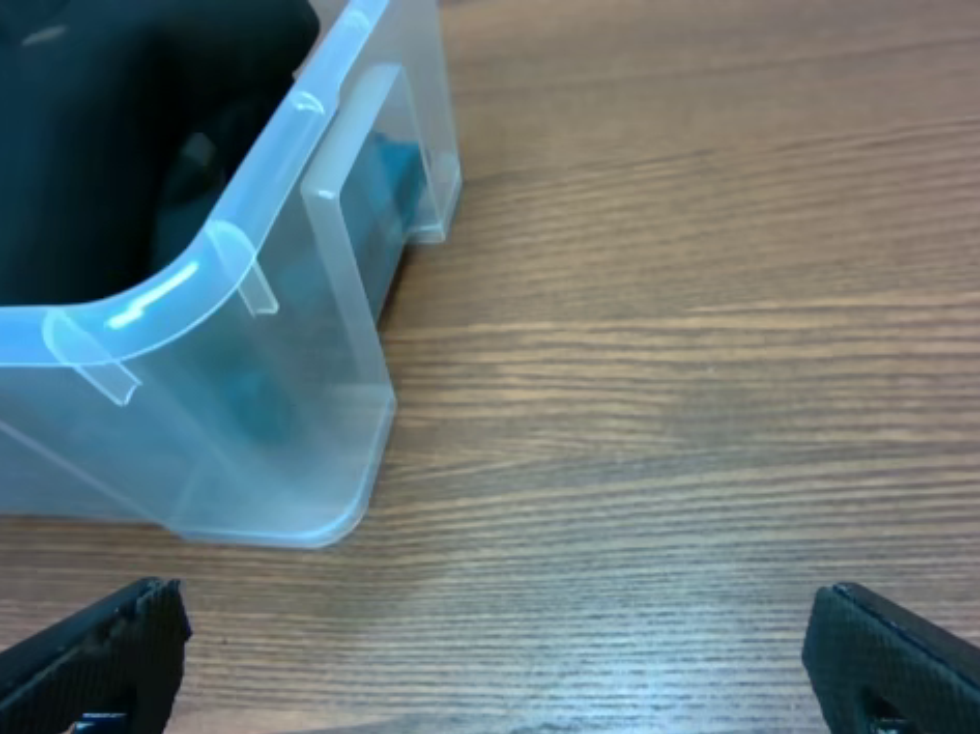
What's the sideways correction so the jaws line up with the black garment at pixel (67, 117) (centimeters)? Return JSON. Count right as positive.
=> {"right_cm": -15.3}
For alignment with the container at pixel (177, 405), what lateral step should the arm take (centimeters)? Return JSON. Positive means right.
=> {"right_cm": -8.2}
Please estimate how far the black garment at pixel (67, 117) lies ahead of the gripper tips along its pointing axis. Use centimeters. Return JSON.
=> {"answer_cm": 18.0}
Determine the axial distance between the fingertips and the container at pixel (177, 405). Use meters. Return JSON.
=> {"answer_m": 0.081}
